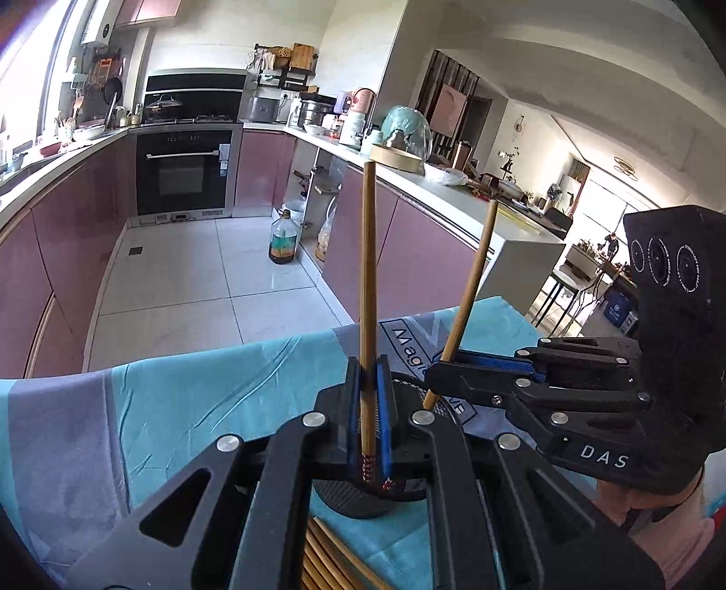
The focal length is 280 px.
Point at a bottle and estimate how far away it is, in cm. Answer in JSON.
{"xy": [283, 240], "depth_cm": 163.4}
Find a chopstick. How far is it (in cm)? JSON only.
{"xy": [369, 318], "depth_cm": 12.8}
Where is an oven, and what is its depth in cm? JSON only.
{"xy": [185, 164], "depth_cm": 156.4}
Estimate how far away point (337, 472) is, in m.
0.07
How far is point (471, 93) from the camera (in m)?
2.89
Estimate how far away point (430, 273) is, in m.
0.80
